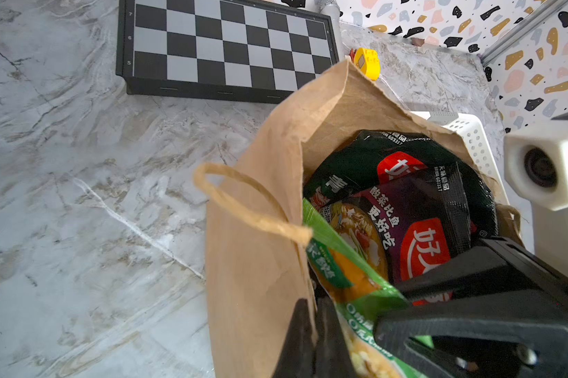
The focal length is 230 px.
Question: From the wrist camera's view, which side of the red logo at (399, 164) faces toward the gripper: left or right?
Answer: Left.

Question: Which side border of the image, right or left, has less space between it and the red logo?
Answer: Right.

